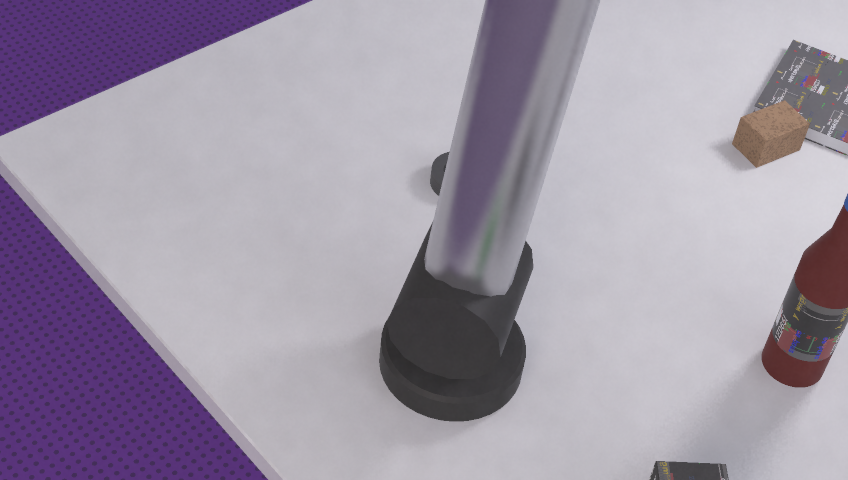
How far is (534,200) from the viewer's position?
112.8cm

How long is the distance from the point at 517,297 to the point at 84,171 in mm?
496

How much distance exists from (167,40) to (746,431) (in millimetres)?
1708

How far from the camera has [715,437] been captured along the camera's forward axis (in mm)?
1294

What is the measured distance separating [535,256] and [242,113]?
360 mm

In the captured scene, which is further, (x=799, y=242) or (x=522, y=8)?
(x=799, y=242)

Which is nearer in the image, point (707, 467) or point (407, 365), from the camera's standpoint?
point (707, 467)

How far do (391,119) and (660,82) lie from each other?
0.321 metres

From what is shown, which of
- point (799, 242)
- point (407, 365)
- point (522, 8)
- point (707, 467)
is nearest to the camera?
point (522, 8)

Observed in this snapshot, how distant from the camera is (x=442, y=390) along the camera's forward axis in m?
1.260

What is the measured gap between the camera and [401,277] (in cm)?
139.4

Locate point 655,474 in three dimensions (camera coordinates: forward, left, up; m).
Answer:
(1.173, -0.191, -0.193)

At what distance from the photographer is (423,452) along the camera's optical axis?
4.120 feet

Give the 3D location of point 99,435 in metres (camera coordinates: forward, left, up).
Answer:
(2.093, 0.477, -0.288)

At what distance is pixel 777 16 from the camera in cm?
173.5

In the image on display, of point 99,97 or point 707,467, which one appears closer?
point 707,467

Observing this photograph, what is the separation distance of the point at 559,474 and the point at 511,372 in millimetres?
100

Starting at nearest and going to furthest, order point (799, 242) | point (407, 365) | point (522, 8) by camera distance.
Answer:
1. point (522, 8)
2. point (407, 365)
3. point (799, 242)

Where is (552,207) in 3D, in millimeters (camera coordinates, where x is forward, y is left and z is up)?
(1478, -133, 34)

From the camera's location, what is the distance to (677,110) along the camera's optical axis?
62.98 inches

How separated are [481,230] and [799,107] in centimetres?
61.1

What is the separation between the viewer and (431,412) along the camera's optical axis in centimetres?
127.1

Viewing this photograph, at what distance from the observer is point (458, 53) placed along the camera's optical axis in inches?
64.37
